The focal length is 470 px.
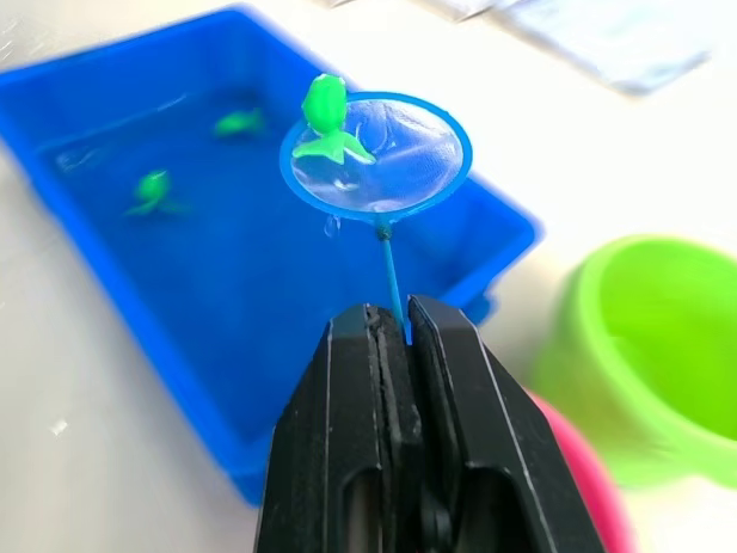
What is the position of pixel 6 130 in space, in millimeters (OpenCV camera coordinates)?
(-216, -87, 274)

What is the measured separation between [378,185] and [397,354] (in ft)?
0.36

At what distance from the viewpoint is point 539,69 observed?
48.8cm

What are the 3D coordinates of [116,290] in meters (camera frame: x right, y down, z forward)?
(-0.118, 0.007, 0.217)

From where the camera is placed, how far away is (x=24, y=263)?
0.953 ft

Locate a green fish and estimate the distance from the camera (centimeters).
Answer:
[323, 116], 18.2 centimeters

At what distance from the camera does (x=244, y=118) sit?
1.219ft

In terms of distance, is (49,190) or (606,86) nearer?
(49,190)

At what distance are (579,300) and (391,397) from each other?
15.5 centimetres

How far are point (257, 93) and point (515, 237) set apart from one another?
256 mm

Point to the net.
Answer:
(376,155)

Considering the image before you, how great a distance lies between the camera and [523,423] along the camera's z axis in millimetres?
60

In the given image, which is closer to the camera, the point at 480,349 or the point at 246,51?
the point at 480,349

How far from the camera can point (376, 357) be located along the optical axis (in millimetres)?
70

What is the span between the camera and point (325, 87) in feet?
0.60

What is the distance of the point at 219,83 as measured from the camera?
1.204 feet

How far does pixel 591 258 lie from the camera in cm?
20.7

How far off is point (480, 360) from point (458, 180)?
0.12 m

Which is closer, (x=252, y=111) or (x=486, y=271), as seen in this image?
(x=486, y=271)
